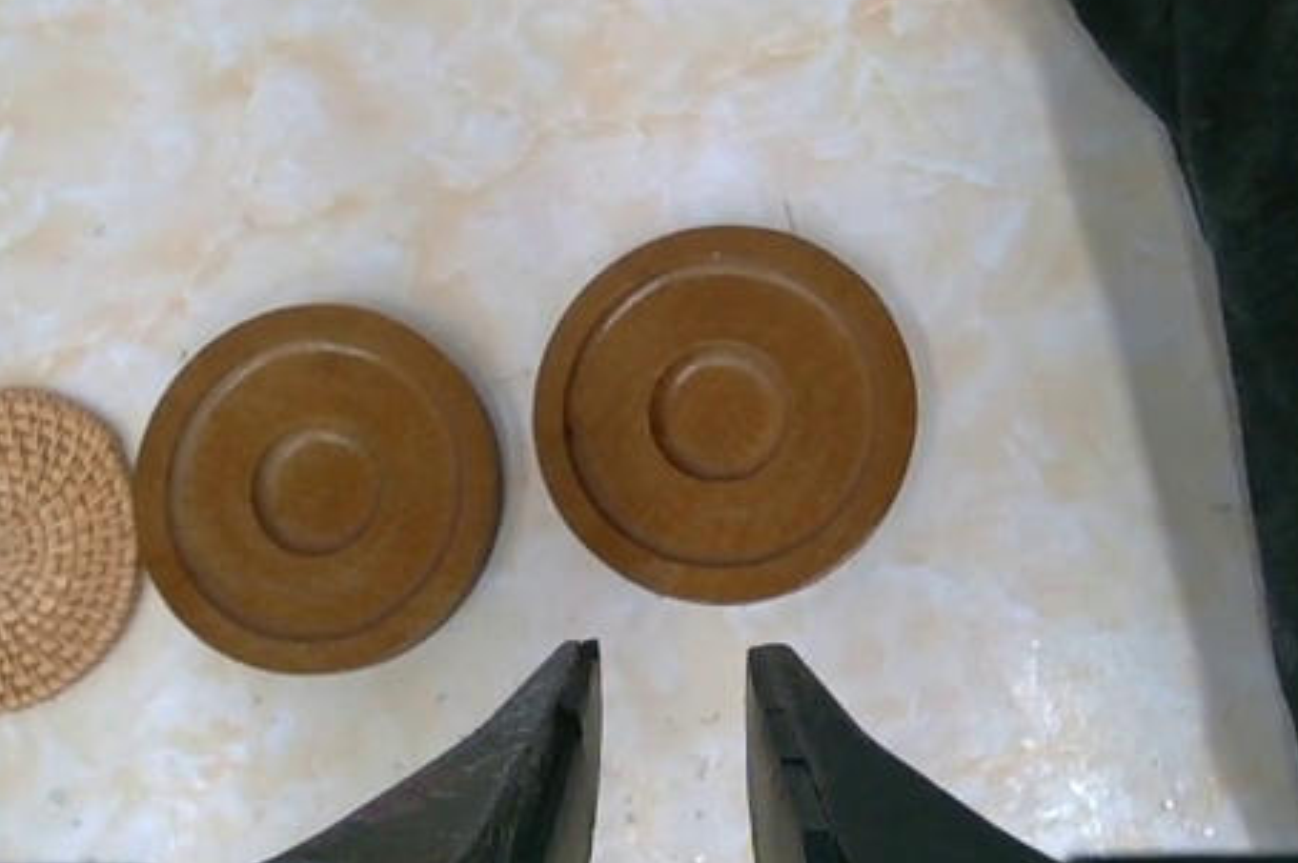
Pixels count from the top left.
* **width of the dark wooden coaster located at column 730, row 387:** 108 millimetres
